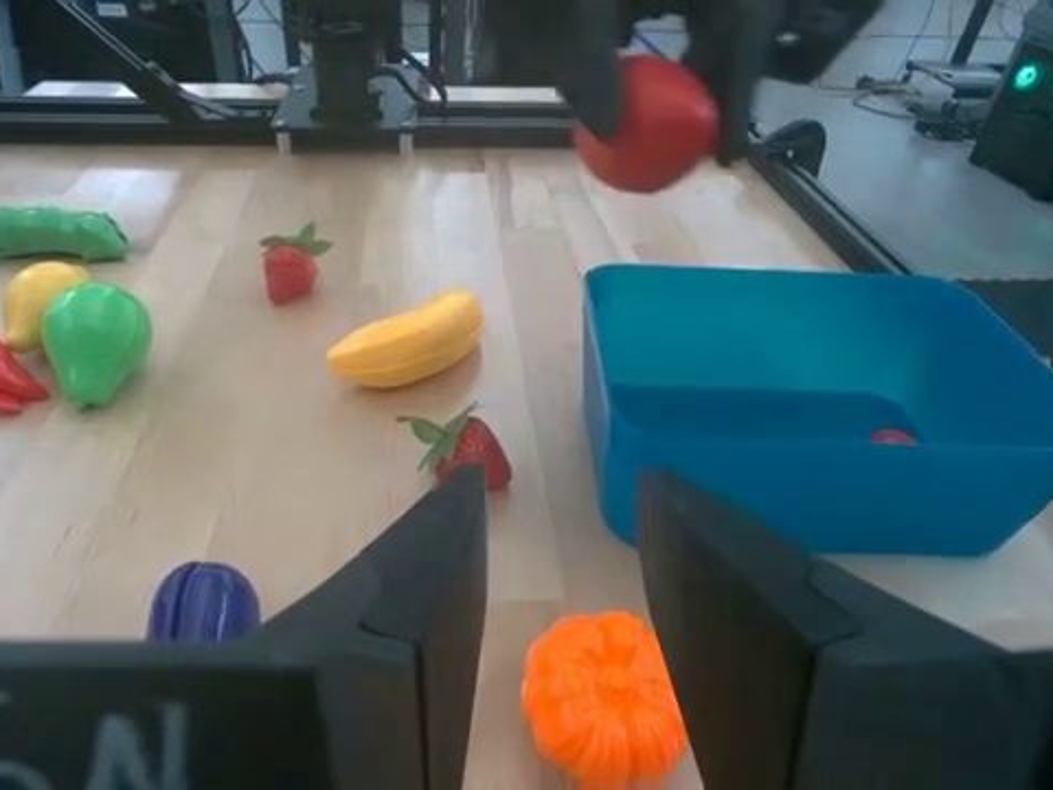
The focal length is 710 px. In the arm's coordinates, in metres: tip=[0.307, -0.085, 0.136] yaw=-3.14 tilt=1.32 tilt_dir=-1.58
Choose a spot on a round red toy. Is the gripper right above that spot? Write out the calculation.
Round red toy: pixel (663, 143)
Spot straight below the gripper: below the picture
Error right in the picture ≈ 0.045 m
Error up in the picture ≈ 0.151 m
Picture right, in the arm's axes = (cos(yaw), sin(yaw)) = (cos(-3.14), sin(-3.14)) = (-1.000, -0.002)
Picture up, in the arm's axes = (-sin(yaw), cos(yaw)) = (0.002, -1.000)
Move = error right * picture right + error up * picture up = 0.045 * (-1.000, -0.002) + 0.151 * (0.002, -1.000) = (-0.045, -0.151) m
Target = tip + move = (0.307, -0.085) + (-0.045, -0.151) = (0.262, -0.236) m
Length of the move = sqrt((-0.045)^2 + (-0.151)^2) = 0.158 m
Lined up (within 0.02 m)? 0.158 >= 0.02, so no
